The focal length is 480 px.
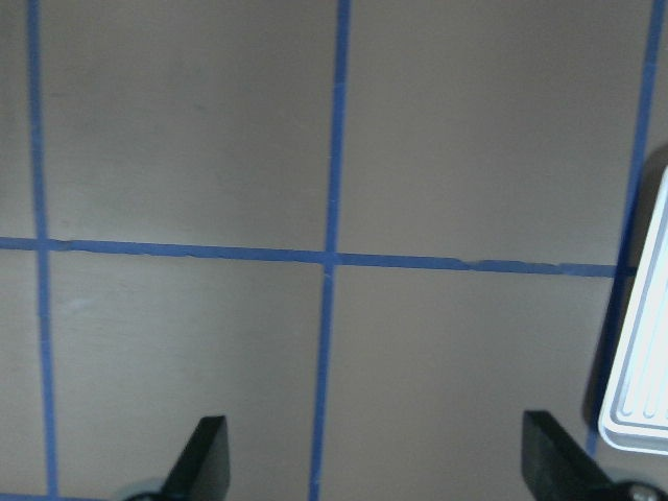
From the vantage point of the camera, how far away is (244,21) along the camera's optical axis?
14.56 inches

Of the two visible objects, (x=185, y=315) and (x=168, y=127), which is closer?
(x=168, y=127)

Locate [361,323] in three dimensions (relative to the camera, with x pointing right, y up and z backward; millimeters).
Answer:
(18, -65, -412)

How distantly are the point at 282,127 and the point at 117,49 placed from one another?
0.141 meters

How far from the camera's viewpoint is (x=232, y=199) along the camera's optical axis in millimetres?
395

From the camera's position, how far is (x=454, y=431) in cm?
43.0

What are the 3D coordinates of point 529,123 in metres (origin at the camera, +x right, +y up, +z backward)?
(0.150, 0.098, -0.381)

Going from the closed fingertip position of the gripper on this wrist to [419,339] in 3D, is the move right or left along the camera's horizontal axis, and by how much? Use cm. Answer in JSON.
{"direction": "right", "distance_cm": 5.7}

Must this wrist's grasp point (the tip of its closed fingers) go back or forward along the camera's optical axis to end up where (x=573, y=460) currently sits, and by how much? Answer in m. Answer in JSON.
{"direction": "back", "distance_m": 0.043}

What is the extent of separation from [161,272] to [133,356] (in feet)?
0.265

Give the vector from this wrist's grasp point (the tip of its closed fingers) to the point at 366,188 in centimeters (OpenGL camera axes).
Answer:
(1.1, 10.8, -23.2)

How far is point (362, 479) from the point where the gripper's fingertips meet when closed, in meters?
0.318

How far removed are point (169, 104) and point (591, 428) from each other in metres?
0.455

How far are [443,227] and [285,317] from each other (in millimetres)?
153

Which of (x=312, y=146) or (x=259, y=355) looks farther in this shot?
(x=259, y=355)

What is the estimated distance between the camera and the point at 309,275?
1.330ft

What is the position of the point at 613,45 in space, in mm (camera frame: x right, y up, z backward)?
(210, 155, -369)

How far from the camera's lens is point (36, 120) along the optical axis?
38.5 centimetres

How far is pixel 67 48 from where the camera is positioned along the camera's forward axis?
37.5 cm

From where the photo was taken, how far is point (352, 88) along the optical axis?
37.8 centimetres

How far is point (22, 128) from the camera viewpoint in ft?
1.269

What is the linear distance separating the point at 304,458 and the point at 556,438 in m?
0.352

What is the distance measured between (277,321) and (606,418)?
0.299m

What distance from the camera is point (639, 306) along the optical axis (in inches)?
15.92
